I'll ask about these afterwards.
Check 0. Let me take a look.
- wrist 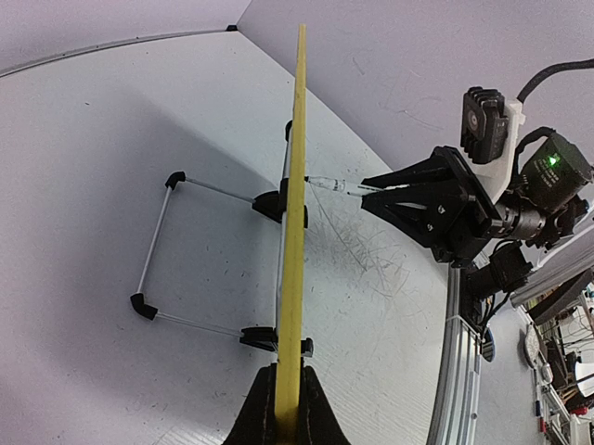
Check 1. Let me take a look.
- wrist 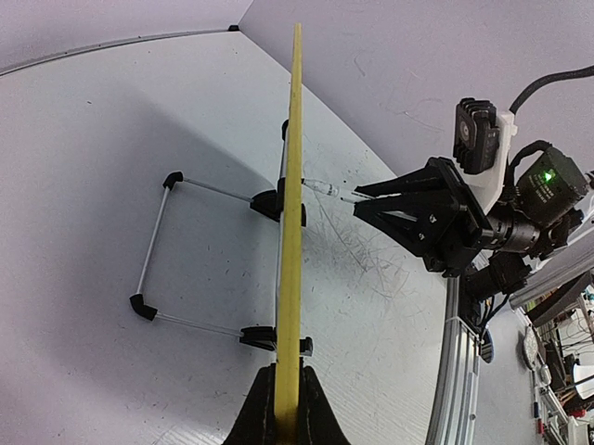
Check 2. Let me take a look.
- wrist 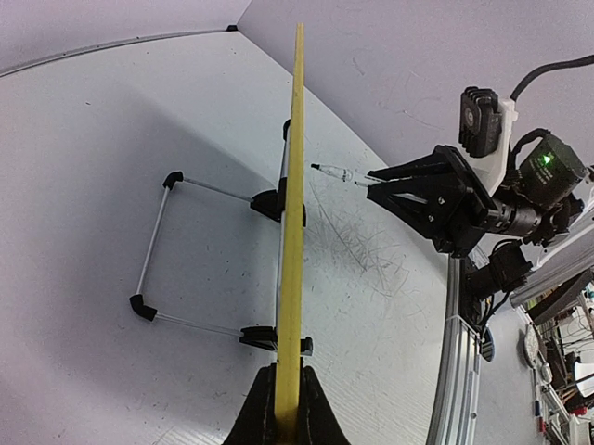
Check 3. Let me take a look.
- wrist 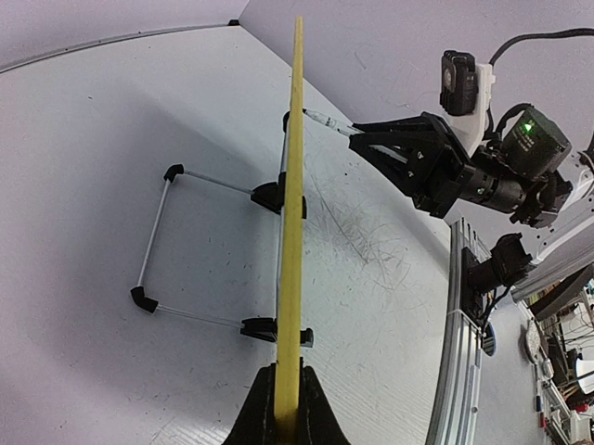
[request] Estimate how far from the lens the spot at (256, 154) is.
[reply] approximately 42.3cm
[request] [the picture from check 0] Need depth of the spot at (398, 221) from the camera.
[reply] approximately 25.7cm
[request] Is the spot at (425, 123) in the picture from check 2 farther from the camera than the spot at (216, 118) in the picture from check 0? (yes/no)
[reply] yes
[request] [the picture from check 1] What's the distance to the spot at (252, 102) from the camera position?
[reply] approximately 50.6cm
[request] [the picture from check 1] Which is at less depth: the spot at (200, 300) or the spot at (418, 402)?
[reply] the spot at (200, 300)
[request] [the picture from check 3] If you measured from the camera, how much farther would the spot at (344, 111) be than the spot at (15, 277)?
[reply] approximately 50.7cm
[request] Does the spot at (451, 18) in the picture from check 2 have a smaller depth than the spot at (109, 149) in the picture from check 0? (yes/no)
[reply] no
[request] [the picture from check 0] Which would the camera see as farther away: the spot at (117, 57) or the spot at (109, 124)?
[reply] the spot at (117, 57)
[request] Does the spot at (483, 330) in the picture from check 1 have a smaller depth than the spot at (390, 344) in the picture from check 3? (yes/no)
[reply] no
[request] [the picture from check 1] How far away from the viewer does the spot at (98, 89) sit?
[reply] approximately 32.6cm
